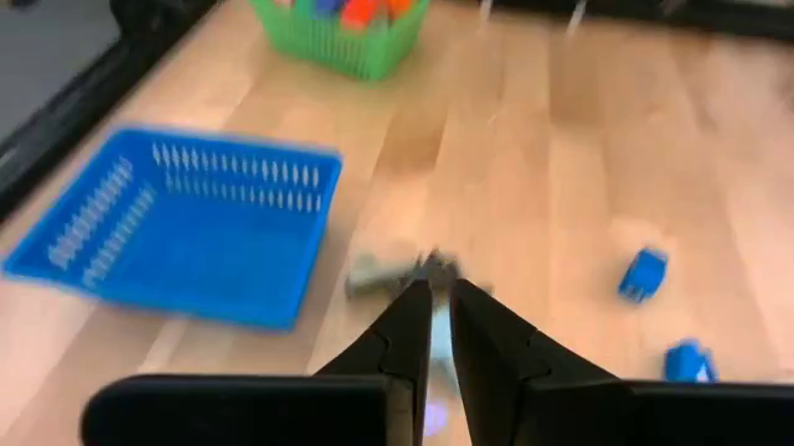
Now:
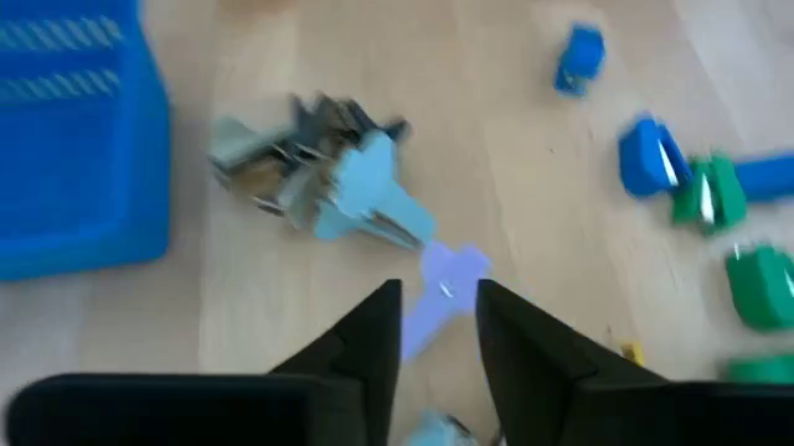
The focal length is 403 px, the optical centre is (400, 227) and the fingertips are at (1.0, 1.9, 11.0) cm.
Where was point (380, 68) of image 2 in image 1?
[484, 240]
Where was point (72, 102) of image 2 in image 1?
[272, 211]
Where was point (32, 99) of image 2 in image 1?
[248, 201]
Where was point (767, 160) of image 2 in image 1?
out of view
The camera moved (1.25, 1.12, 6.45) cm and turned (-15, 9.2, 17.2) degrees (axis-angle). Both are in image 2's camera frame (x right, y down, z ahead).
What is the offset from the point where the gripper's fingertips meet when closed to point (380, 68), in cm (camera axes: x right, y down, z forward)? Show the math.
Match in image 1: (484, 240)
Lens distortion: small
With the camera's turn undone = (484, 240) rotated by (15, -9.2, -17.2) degrees = (404, 119)
Disparity in y = 119 - 68 = 51 px
Pixels from centre = 119 - 227 = -108 px
Depth = (focal length × move down - pixels from centre × move ahead) / disparity = (403 × 1.12 - (-108) × 6.45) / 51 = (451.36 - (-696.6)) / 51 = 1147.96 / 51 = 22.5 cm
Right of the camera = (x - centre x) × depth / focal length = (380 - 400) × 22.5 / 403 = -1.1 cm
Down from the camera = (y - centre y) × depth / focal length = (68 - 227) × 22.5 / 403 = -8.9 cm
From the fingertips = (right, down, depth) - fingertips = (-1.1, -8.9, 22.5) - (1.0, 1.9, 11.0) = (-2.1, -10.8, 11.5) cm
If I closed now, would that point be between the fingertips? no
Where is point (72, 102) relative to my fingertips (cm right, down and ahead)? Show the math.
Match in image 1: (272, 211)
Lens distortion: small
With the camera's turn undone = (272, 211) rotated by (15, -9.2, -17.2) degrees = (175, 152)
Disparity in x = 175 - 72 = 103 px
Pixels from centre = 175 - 400 = -225 px
Depth = (focal length × move right - pixels from centre × move ahead) / disparity = (403 × 1.25 - (-225) × 6.45) / 103 = (503.75 - (-1451.25)) / 103 = 1955 / 103 = 19.0 cm
Right of the camera ≈ -15.7 cm
Down from the camera ≈ -6.0 cm
From the fingertips = (right, down, depth) - fingertips = (-15.7, -6.0, 19.0) - (1.0, 1.9, 11.0) = (-16.7, -7.9, 8.0) cm
If I closed now, would that point be between the fingertips? no
